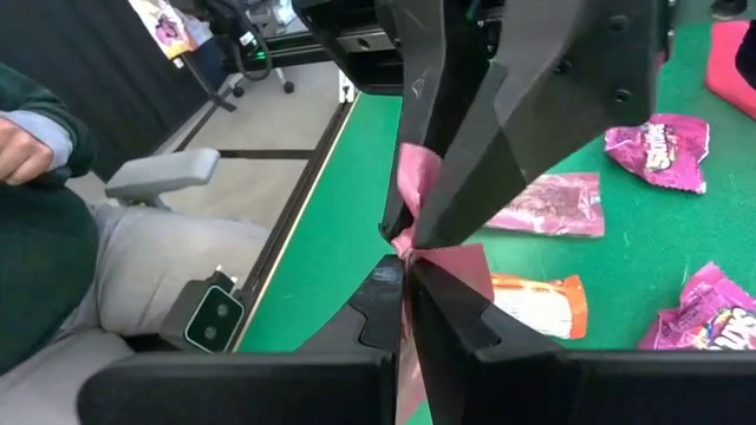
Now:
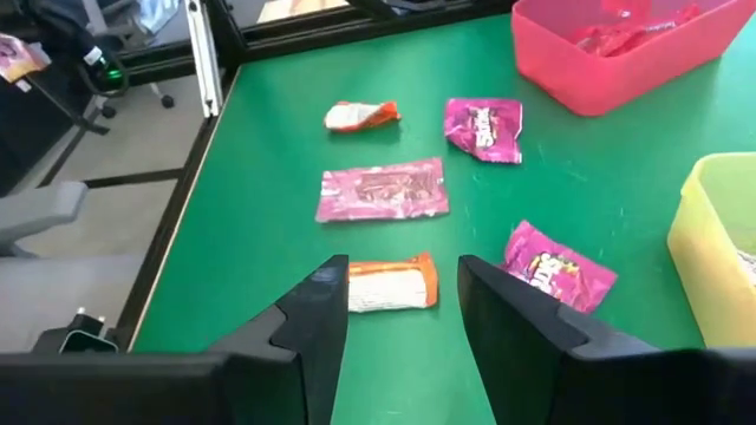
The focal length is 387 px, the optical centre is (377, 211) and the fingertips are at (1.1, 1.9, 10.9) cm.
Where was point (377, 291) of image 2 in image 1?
[515, 309]
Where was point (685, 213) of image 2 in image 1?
out of view
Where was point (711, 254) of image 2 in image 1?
out of view
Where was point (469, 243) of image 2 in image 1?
[628, 276]
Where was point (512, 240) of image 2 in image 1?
[690, 283]
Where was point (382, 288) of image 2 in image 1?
[521, 307]
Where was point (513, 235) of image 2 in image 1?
[691, 277]
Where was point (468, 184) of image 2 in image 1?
[630, 208]
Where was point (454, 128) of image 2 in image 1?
[619, 142]
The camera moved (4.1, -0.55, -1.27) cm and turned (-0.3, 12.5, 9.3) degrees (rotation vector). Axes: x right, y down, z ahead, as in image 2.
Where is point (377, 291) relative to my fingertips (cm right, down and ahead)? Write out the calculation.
Match in image 1: (515, 309)
Lens distortion: small
Without the rotation = (515, 309) rotated by (0.3, -12.5, -9.3) degrees = (438, 286)
Disparity in x = 438 - 377 = 61 px
Pixels from centre = 438 - 377 = 61 px
Depth = (focal length · move right - pixels from centre · move ahead) / disparity = (387 · 4.1 - 61 · (-1.27)) / 61 = (1586.7 - (-77.47)) / 61 = 1664.17 / 61 = 27.3 cm
Right of the camera = (x - centre x) · depth / focal length = (377 - 377) · 27.3 / 387 = 0.0 cm
Down from the camera = (y - centre y) · depth / focal length = (291 - 211) · 27.3 / 387 = 5.6 cm
Offset = (right, down, depth) - fingertips = (0.0, 5.6, 27.3) - (1.1, 1.9, 10.9) = (-1.1, 3.7, 16.4) cm
Between the fingers? no
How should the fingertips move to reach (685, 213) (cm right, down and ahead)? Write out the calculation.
Match in image 1: out of view, so can't triangulate
Depth ≈ 23.0 cm
Right of the camera ≈ 18.6 cm
Down from the camera ≈ 0.1 cm
Offset = (right, down, depth) - fingertips = (18.6, 0.1, 23.0) - (1.1, 1.9, 10.9) = (17.5, -1.8, 12.1) cm
Between the fingers? no
